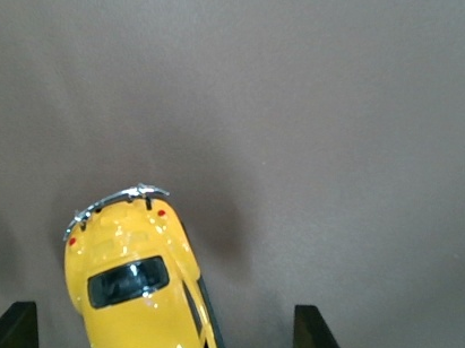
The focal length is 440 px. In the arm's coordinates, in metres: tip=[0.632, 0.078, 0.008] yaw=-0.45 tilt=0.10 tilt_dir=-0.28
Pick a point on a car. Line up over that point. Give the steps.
Car: at (145, 323)
Where the gripper would land: (169, 314)
Gap right in the picture ~ -0.009 m
Gap up in the picture ~ 0.007 m, ignoring height (the point only appears below the landing spot because of the viewpoint)
Picture right, in the arm's axes = (cos(yaw), sin(yaw)) = (cos(-0.45), sin(-0.45)) = (0.900, -0.435)
Picture up, in the arm's axes = (-sin(yaw), cos(yaw)) = (0.435, 0.900)
Move = gap right * picture right + gap up * picture up = -0.009 * (0.900, -0.435) + 0.007 * (0.435, 0.900) = (-0.005, 0.010) m
Goal = tip + move = (0.632, 0.078) + (-0.005, 0.010) = (0.627, 0.088) m
Distance to move = sqrt((-0.005)**2 + 0.010**2) = 0.011 m
Lined up already (within 0.02 m)? 0.011 < 0.02, so yes
